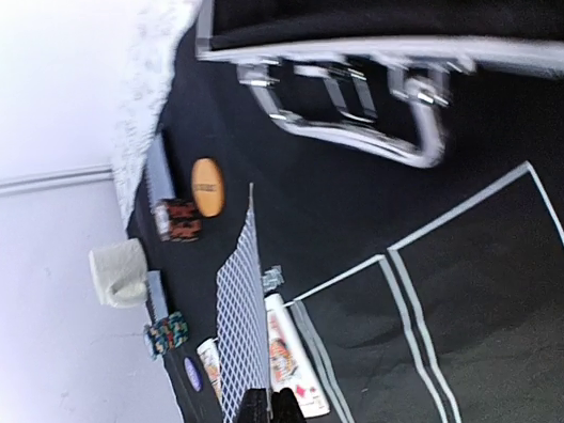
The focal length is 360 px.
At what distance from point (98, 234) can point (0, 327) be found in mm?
287

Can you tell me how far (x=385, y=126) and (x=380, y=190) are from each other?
0.090 feet

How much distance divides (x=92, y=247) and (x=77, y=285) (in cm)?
8.8

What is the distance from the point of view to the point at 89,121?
0.583 m

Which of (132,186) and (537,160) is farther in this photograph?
(132,186)

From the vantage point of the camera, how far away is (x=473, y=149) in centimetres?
11.4

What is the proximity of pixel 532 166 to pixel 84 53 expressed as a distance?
1.800 feet

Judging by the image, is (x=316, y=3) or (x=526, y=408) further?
(x=316, y=3)

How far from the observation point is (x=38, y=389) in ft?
1.689

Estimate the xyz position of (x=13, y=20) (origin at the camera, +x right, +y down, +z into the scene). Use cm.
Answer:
(-34.1, -24.8, 33.3)

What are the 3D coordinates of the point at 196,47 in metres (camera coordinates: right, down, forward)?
(-0.072, -0.139, 0.282)

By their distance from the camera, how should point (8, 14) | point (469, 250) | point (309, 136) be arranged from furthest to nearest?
point (8, 14)
point (309, 136)
point (469, 250)

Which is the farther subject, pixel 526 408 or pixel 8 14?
pixel 8 14

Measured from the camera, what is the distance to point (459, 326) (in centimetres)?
12.6

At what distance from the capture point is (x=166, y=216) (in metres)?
0.317

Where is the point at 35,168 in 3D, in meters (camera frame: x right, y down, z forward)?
(-0.505, -0.091, 0.628)

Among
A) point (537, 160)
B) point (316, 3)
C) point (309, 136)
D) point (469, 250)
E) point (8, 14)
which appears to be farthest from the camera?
point (8, 14)

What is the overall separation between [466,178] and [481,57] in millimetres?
51

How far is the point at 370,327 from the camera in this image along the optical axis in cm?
16.7

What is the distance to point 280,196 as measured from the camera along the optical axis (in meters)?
0.214

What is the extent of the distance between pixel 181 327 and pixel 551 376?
40.1 cm

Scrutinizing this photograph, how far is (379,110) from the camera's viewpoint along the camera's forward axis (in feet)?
0.467

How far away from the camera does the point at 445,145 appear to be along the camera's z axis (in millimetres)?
123
